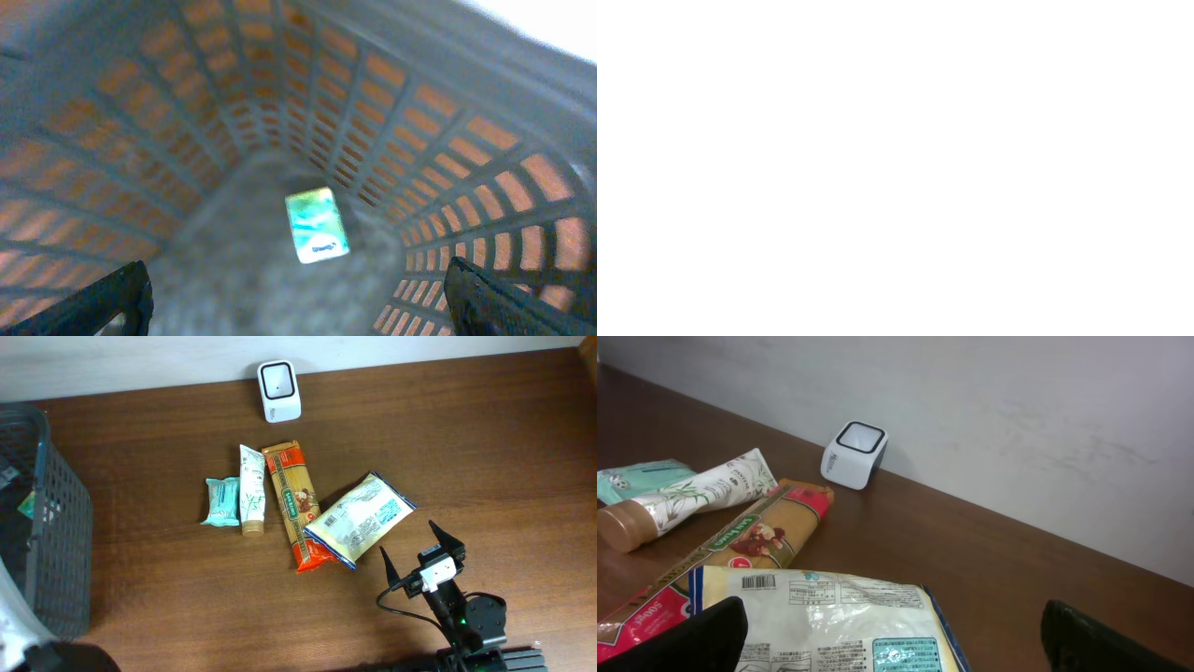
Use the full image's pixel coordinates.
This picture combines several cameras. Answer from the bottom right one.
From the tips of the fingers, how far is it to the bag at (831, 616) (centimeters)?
Distance from the fingertips to the bag at (831, 616): 18.2 cm.
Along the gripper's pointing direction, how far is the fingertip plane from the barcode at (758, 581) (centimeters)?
The approach depth from the fingertips to the barcode at (758, 581) is about 12.6 cm.
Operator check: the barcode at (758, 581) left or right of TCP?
The barcode at (758, 581) lies to the gripper's left.
